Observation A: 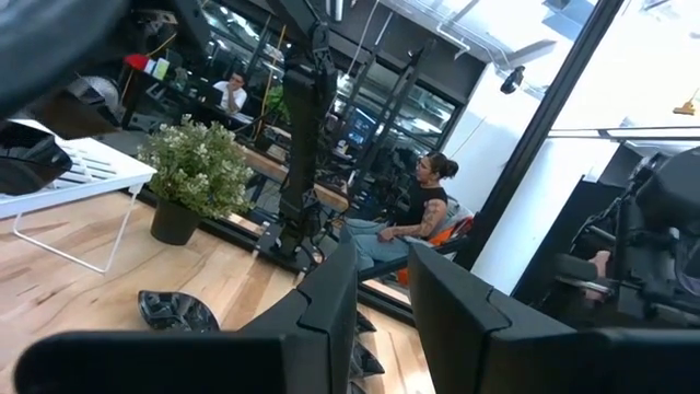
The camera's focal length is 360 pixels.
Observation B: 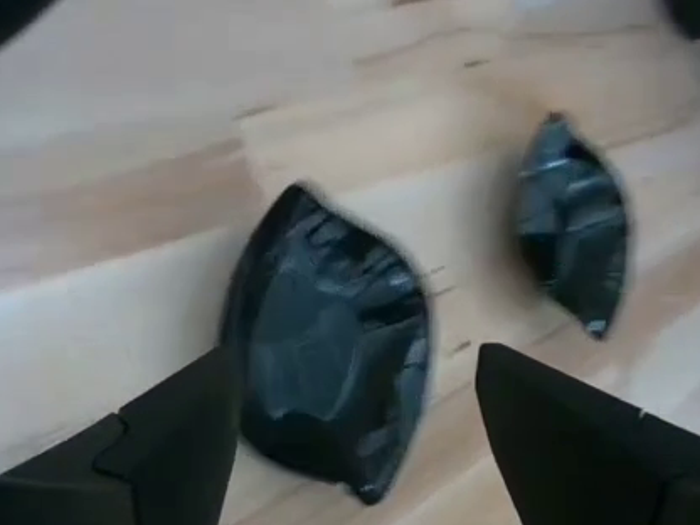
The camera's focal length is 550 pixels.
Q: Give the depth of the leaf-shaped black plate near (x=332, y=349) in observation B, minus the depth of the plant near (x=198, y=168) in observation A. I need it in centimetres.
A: -37.6cm.
